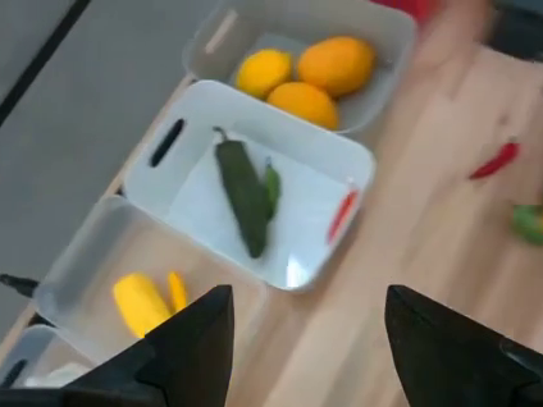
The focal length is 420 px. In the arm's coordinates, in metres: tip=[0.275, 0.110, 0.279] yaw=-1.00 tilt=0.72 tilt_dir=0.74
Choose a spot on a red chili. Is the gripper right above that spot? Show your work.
Red chili: pixel (507, 152)
Going straight down, the gripper lands at: (332, 365)
Offset right in the picture ≈ 0.178 m
Offset up in the picture ≈ 0.192 m
Picture right, in the arm's axes = (cos(yaw), sin(yaw)) = (cos(-1.00), sin(-1.00)) = (0.540, -0.841)
Picture up, in the arm's axes = (-sin(yaw), cos(yaw)) = (0.841, 0.540)
Move = offset right · picture right + offset up · picture up = 0.178 · (0.540, -0.841) + 0.192 · (0.841, 0.540) = (0.258, -0.046) m
New position = tip + move = (0.275, 0.110) + (0.258, -0.046) = (0.533, 0.064) m
Length of the move = √(0.258² + (-0.046)²) = 0.262 m
Lined up (within 0.02 m)? 0.262 ≥ 0.02, so no
